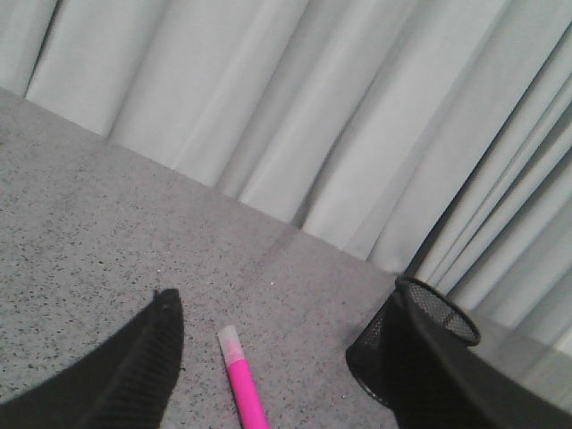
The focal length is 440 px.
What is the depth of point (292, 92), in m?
0.616
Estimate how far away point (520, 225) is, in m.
0.785
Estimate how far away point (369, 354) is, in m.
0.419
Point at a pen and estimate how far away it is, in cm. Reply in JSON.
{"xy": [244, 390], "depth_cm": 31.3}
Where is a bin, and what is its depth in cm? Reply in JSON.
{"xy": [401, 344], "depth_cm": 11.0}
